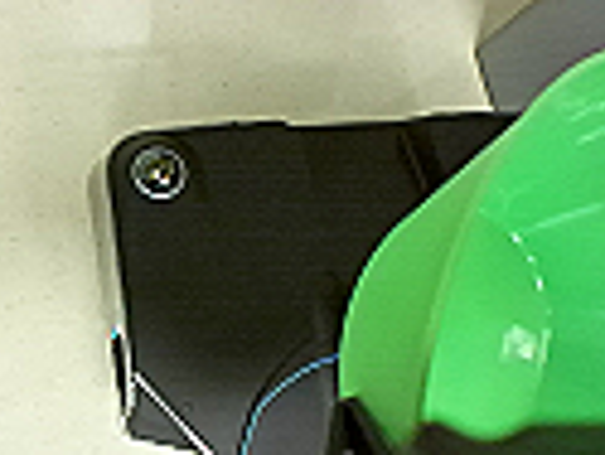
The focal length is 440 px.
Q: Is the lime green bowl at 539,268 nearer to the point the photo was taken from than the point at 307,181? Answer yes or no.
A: yes
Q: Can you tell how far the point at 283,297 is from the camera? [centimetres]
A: 45.4
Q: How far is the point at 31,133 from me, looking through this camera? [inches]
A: 27.5
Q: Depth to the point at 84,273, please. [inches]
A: 27.1
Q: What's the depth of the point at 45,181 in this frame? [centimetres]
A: 69.4
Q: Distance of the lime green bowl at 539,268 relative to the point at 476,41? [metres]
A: 1.023
